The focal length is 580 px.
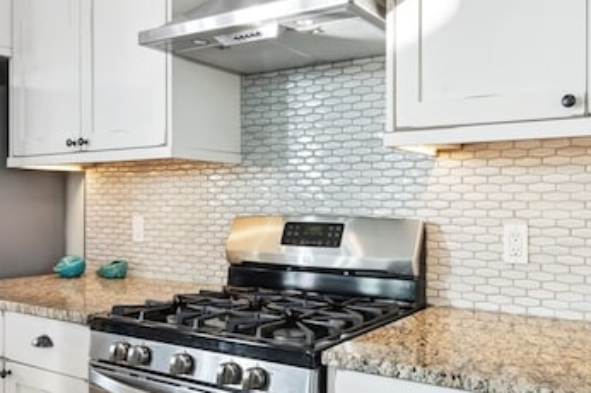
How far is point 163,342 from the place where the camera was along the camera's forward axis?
1.60 m

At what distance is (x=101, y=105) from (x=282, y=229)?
0.87 meters

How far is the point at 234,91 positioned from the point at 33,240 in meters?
1.27

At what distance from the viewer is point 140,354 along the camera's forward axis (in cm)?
163

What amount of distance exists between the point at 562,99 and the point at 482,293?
0.70m

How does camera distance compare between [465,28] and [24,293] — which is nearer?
[465,28]

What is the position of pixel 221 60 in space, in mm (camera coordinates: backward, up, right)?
(-2207, 503, -270)

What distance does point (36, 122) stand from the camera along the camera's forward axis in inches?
102

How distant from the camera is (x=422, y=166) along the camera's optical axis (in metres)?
1.92

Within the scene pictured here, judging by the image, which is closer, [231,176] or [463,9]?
[463,9]

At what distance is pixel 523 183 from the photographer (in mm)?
1721

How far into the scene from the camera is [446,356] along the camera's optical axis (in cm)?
125

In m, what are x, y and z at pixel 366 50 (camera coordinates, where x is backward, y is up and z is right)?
(-1.96, 0.49, 0.24)

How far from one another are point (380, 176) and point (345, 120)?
0.25 meters

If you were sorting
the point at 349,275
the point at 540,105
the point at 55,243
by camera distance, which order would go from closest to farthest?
the point at 540,105 < the point at 349,275 < the point at 55,243

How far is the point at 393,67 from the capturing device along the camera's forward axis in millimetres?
1625

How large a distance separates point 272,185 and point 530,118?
1.15 meters

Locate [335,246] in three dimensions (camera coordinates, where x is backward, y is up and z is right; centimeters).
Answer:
(-202, -18, 14)

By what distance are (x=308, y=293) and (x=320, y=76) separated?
2.64 ft

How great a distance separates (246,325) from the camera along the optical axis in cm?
150

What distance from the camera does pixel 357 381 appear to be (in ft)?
4.15

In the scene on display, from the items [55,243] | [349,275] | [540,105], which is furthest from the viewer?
[55,243]

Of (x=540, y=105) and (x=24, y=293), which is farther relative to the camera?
(x=24, y=293)
